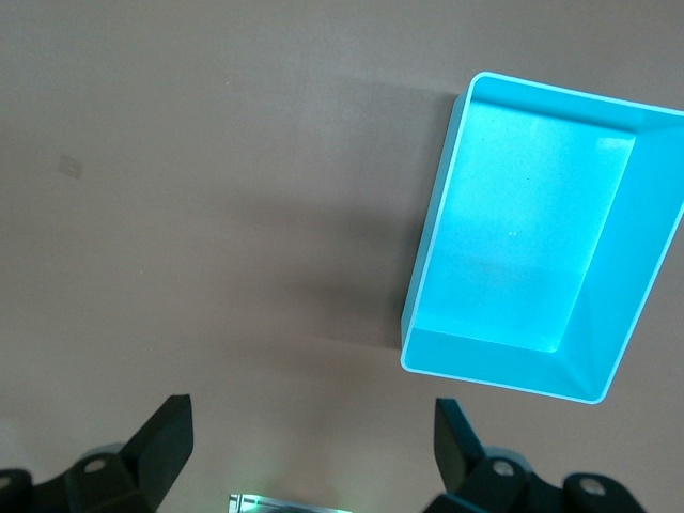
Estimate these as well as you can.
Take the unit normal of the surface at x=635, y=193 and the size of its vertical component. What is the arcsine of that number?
2 deg
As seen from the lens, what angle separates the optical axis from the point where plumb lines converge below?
16 deg
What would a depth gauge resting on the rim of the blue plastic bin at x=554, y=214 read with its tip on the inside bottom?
97 millimeters
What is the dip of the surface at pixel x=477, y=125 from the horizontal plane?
1 deg
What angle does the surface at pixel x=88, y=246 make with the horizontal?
0 deg
